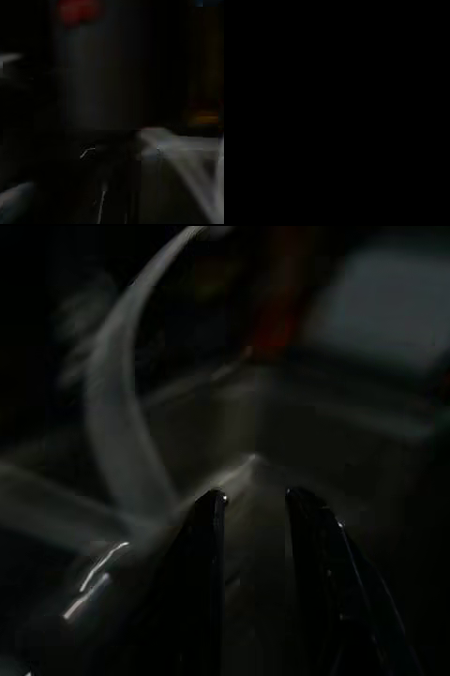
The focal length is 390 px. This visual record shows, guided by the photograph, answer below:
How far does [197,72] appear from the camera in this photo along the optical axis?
511 millimetres

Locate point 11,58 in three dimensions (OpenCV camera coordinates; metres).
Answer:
(-0.144, -0.079, 0.584)

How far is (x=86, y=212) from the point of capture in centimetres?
7.6

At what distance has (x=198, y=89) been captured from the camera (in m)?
0.521

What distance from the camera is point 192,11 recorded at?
19.20 inches

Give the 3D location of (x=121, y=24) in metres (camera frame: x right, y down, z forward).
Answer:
(0.011, -0.104, 0.459)

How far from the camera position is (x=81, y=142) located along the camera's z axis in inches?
19.07

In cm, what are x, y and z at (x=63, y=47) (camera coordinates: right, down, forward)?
(-6.0, -8.3, 50.4)

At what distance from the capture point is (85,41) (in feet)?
1.558

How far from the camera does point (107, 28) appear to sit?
0.462m

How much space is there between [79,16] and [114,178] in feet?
1.323

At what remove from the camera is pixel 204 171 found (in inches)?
18.67

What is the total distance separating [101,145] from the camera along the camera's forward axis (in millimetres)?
486

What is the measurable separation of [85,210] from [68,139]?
1.380 feet
